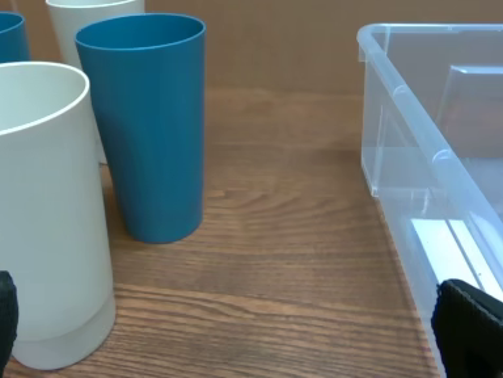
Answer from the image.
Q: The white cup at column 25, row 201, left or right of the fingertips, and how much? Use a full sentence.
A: Relative to the jaws, the side-to-side position of the white cup at column 25, row 201 is 91 millimetres to the left.
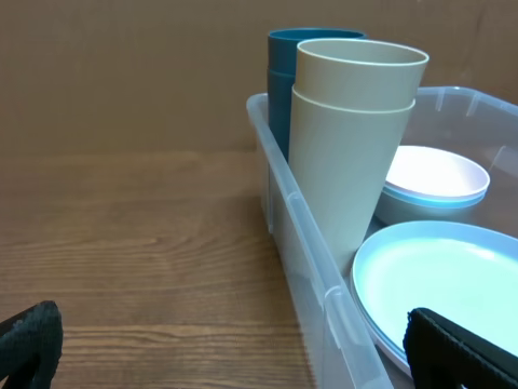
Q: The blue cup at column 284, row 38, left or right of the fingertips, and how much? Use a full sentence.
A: Relative to the jaws, the side-to-side position of the blue cup at column 284, row 38 is 42 millimetres to the right.
